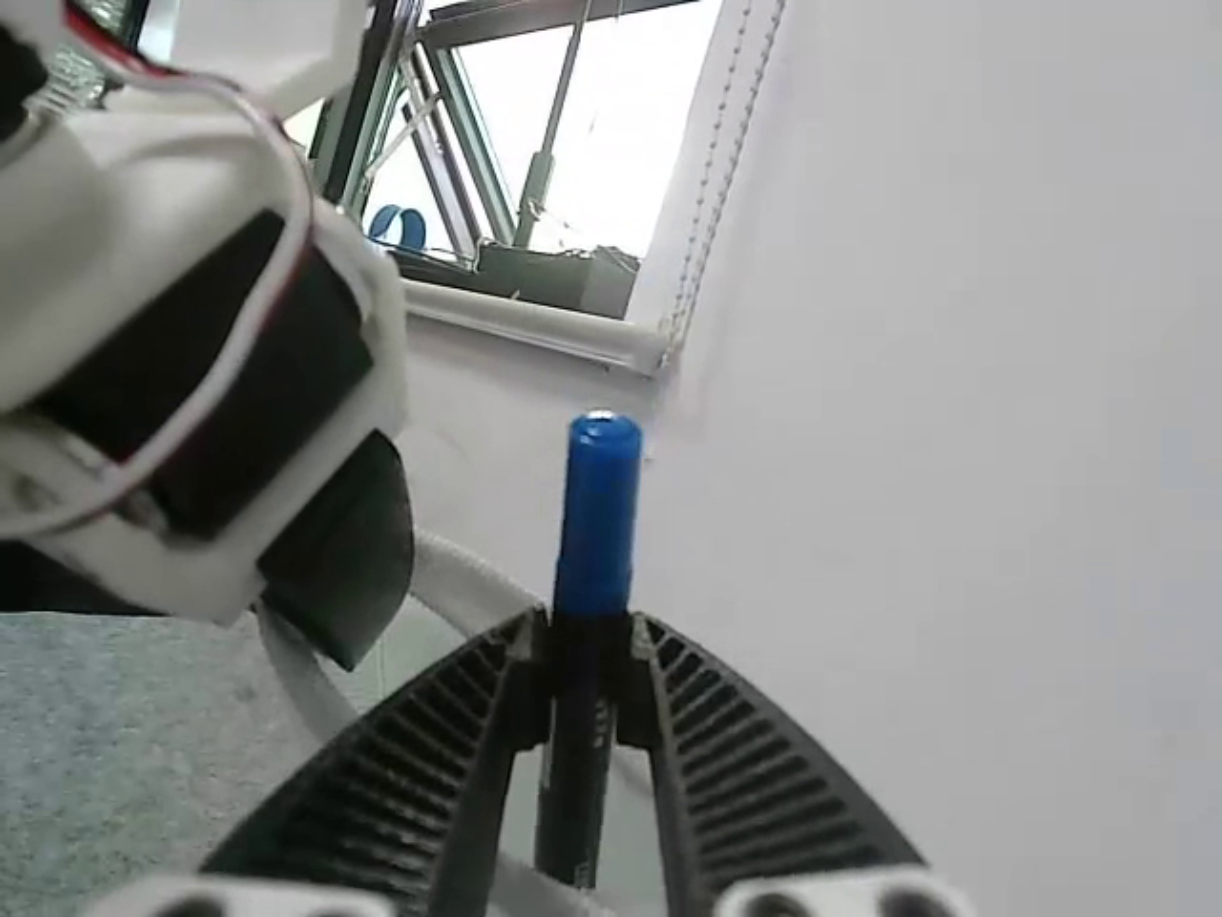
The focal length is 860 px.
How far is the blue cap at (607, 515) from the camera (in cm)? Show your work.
Real size ~ 1.1 cm
Opposite edges: (563, 511), (635, 518)
Size in the image = sqrt((635 - 563)**2 + (518 - 511)**2) = 72 px
Depth = focal length * real size / size in the image = 860 * 1.1 / 72 = 13.1 cm
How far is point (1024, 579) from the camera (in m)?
0.399
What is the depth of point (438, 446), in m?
0.715
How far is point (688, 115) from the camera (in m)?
0.601
